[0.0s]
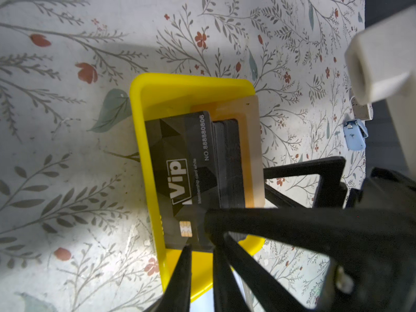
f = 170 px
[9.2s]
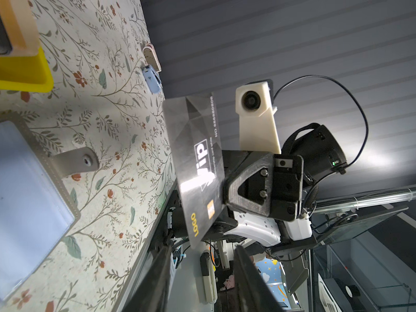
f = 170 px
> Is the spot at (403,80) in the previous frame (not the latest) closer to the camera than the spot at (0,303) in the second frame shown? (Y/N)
Y.
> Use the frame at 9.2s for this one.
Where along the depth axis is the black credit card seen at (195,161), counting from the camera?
Roughly 10.8 centimetres.
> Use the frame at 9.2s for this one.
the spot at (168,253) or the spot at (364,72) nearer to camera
The spot at (168,253).
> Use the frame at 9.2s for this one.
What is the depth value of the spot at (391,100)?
Roughly 59.8 centimetres.
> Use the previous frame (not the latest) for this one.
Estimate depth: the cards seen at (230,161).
Roughly 12.3 centimetres.
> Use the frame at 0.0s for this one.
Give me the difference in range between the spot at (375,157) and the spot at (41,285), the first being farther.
Roughly 38.9 centimetres.
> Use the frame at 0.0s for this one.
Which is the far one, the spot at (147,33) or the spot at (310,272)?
The spot at (310,272).
